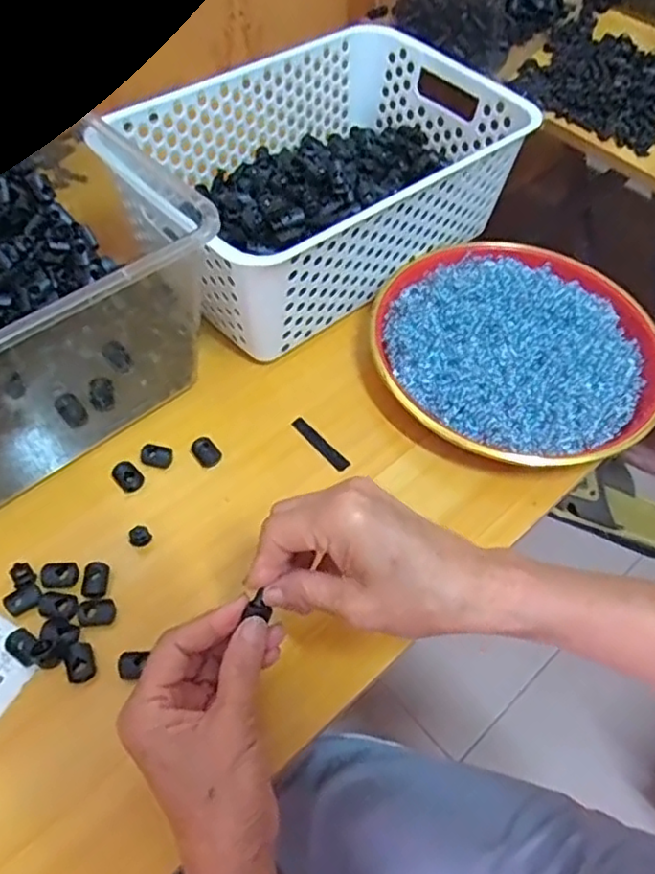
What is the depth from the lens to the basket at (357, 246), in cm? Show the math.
Opposite edges: (202, 290), (542, 114)
Actual span across the line of sight ≈ 31.9 cm
Span in the image = √((542 − 202)² + (290 − 114)²) = 383 px
Focal length ≈ 640 px
Distance from the camera = focal length × actual span ÷ span in the image = 640 × 31.9 ÷ 383 = 53.3 cm
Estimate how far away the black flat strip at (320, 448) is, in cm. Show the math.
Opposite edges: (294, 420), (346, 469)
Actual span across the line of sight ≈ 5.1 cm
Span in the image = √((346 − 294)² + (469 − 420)²) = 71 px
Distance from the camera = focal length × actual span ÷ span in the image = 640 × 5.1 ÷ 71 = 46.0 cm
